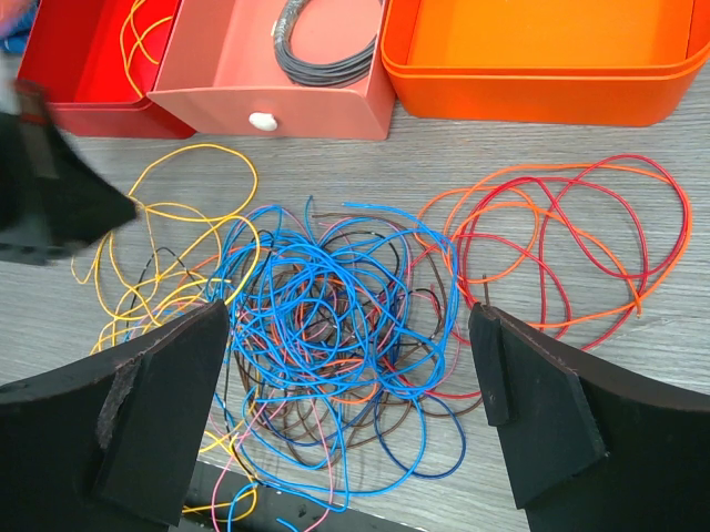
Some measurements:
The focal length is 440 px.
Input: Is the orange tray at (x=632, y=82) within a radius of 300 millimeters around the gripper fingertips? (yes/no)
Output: Yes
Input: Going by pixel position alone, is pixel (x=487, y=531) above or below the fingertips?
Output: In the photo, pixel (x=487, y=531) is below the fingertips.
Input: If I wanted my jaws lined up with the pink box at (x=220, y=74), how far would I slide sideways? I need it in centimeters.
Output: 12.5 centimeters to the left, approximately.
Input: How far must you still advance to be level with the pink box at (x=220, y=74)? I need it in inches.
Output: 12.2 inches ahead.
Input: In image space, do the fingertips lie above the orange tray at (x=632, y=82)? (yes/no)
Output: No.
